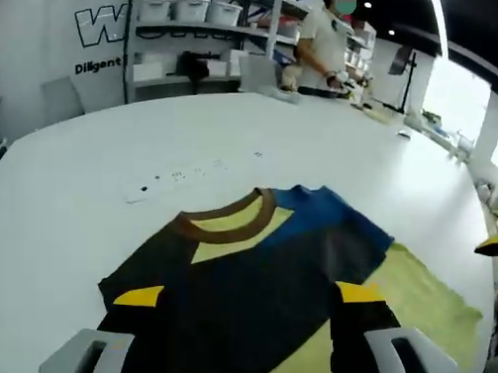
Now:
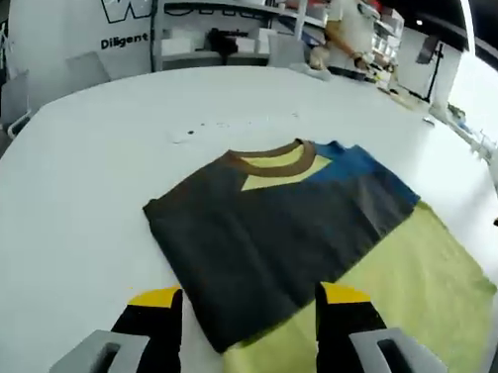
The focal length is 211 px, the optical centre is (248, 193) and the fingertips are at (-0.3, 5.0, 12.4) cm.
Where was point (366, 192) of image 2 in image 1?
[332, 246]
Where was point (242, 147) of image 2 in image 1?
[195, 206]
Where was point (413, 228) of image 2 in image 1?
[385, 276]
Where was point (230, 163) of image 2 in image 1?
[180, 229]
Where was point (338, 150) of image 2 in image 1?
[302, 196]
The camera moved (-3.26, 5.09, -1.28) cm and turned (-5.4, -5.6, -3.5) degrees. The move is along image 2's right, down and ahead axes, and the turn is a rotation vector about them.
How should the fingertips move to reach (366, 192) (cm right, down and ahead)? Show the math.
Match in image 1: (332, 246)
Lens distortion: too large to triangulate
Estimated depth ≈ 24.3 cm
Right of the camera ≈ 15.4 cm
Down from the camera ≈ -0.2 cm
Offset = (right, down, depth) - fingertips = (15.4, -0.2, 24.3) - (-0.3, 5.0, 12.4) = (15.7, -5.2, 11.9) cm
Would closing now pinch that exact spot? no
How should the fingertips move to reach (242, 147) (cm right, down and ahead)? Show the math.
Match in image 1: (195, 206)
Lens distortion: small
With the camera's turn undone = (195, 206) rotated by (5.4, 5.6, 3.5) degrees = (216, 183)
Parallax in y = 183 - 147 = 36 px
Pixels from centre = 183 - 193 = -10 px
Depth = (focal length × move down - pixels from centre × move ahead) / parallax = (211 × 5.09 - (-10) × (-1.28)) / 36 = (1073.99 - 12.8) / 36 = 1061.19 / 36 = 29.5 cm
Right of the camera = (x - centre x) × depth / focal length = (242 - 248) × 29.5 / 211 = -0.8 cm
Down from the camera = (y - centre y) × depth / focal length = (147 - 193) × 29.5 / 211 = -6.4 cm
Offset = (right, down, depth) - fingertips = (-0.8, -6.4, 29.5) - (-0.3, 5.0, 12.4) = (-0.5, -11.4, 17.1) cm
Would closing now pinch that exact spot? no
